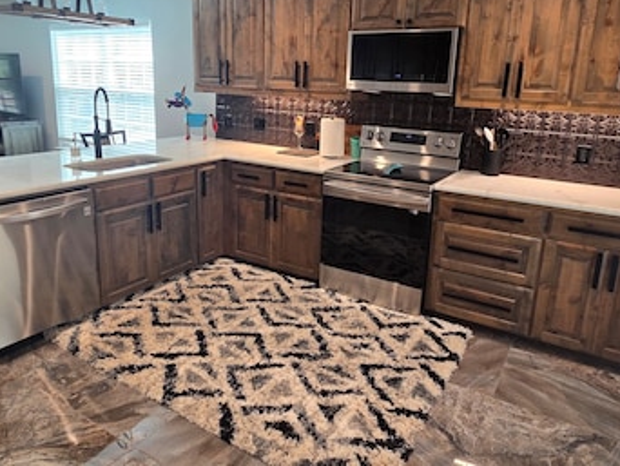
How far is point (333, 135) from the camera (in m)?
3.750
